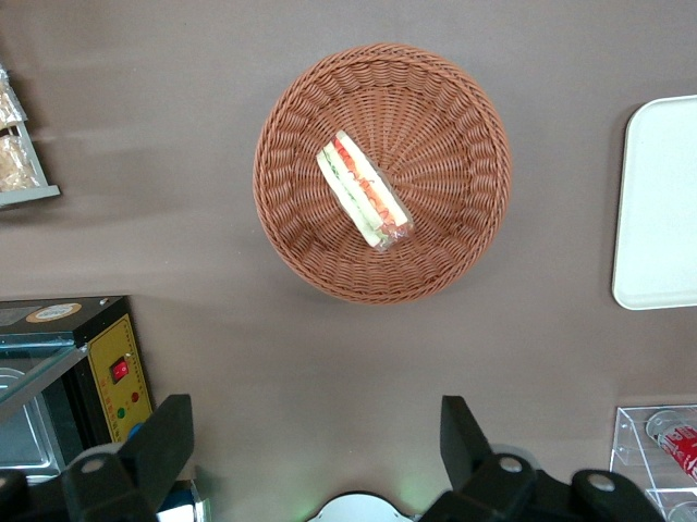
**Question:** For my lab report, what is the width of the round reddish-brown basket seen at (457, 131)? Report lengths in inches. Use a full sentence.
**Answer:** For the round reddish-brown basket seen at (457, 131), the width is 11 in.

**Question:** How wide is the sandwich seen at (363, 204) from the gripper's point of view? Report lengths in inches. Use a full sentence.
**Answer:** The estimated width of the sandwich seen at (363, 204) is 2 in.

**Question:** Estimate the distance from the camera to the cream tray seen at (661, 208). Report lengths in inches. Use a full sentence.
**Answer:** The camera is separated from the cream tray seen at (661, 208) by 21 in.

